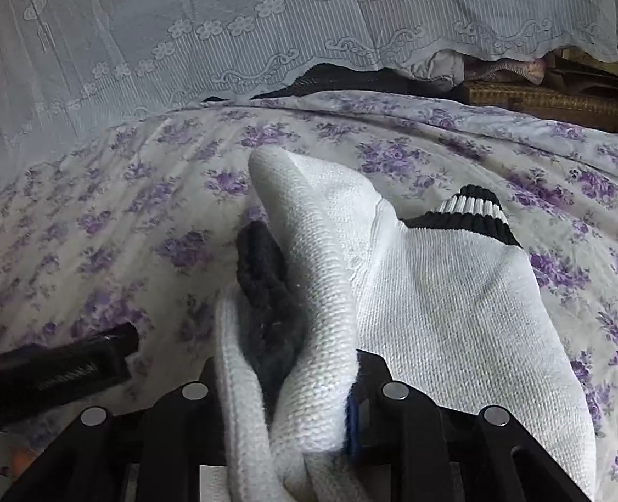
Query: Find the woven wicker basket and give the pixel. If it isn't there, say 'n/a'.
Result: column 539, row 94
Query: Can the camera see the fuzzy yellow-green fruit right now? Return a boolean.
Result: false
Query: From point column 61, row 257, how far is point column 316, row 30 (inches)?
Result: 20.6
